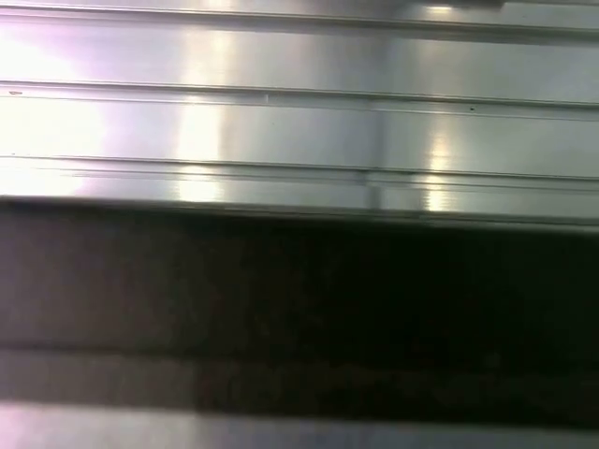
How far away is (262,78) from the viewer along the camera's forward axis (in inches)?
7.91

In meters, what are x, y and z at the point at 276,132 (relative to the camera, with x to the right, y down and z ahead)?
(-0.012, -0.053, 0.202)

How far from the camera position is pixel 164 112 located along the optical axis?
0.201 metres

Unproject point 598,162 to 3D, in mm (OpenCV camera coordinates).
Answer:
(165, -37, 202)

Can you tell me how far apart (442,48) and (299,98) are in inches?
3.27

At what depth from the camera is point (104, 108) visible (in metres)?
0.201

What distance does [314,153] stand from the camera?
20.3 cm

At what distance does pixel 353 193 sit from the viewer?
0.202 meters

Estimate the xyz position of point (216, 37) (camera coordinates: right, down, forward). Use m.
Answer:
(-0.045, -0.104, 0.200)

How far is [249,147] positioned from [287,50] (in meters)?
0.056

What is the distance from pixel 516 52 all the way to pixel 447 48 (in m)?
0.038

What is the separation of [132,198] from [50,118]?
0.063 metres

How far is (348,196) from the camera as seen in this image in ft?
0.664

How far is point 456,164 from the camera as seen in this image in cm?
20.3

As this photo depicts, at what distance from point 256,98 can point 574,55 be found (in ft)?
0.576

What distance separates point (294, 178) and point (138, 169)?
3.39 inches

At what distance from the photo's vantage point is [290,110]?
202 millimetres

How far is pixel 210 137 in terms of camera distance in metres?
0.202
